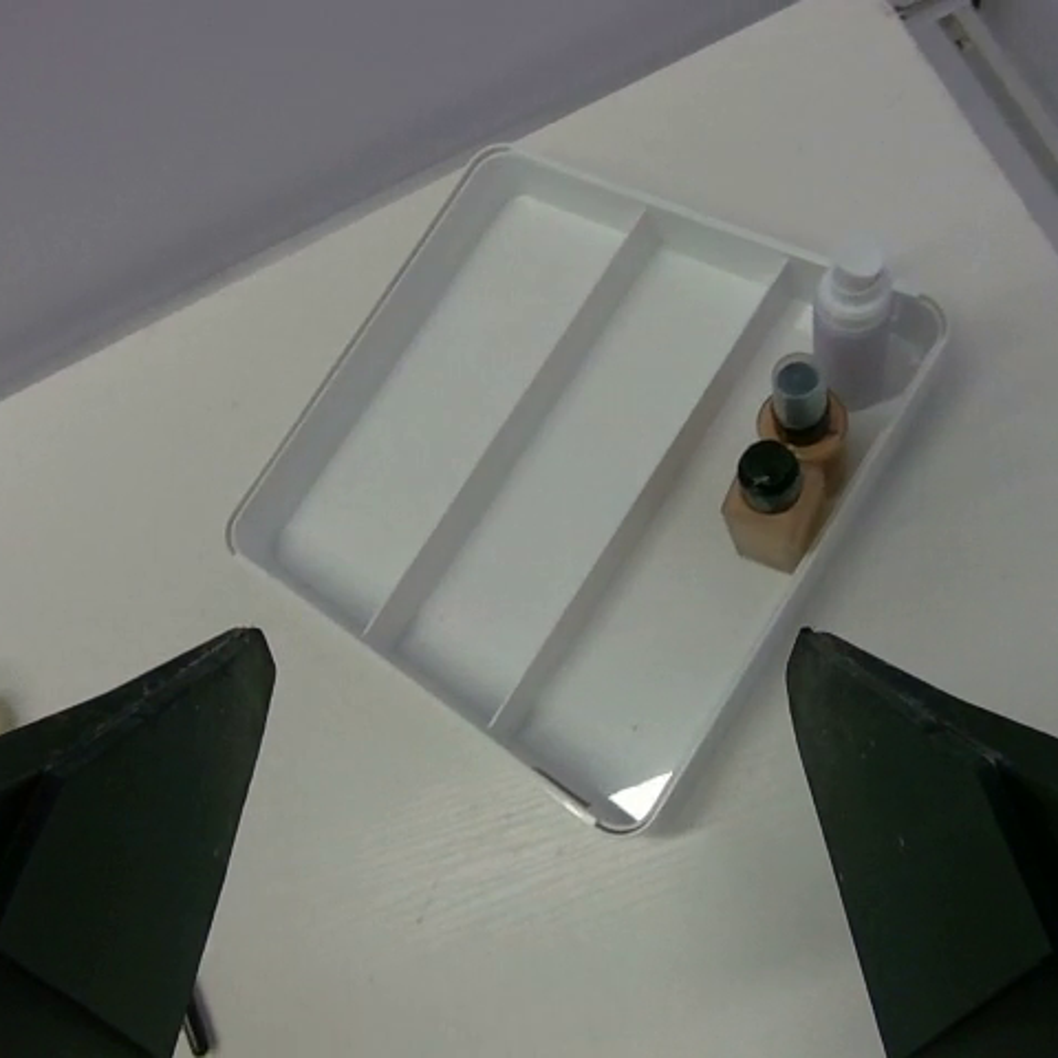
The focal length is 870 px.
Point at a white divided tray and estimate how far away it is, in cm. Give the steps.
Position in the image: (494, 490)
Opposite edges: (437, 693), (748, 233)
Size in pixels = √((748 − 437)² + (693 − 233)²) = 555 px
Actual size ≈ 26.8 cm
Depth = focal length × actual size / size in pixels = 870 × 26.8 / 555 = 42.0 cm
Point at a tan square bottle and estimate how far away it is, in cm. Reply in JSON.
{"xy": [774, 508], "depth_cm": 32.8}
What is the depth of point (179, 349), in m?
0.565
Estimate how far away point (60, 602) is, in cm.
53.2
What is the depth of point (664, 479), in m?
0.415
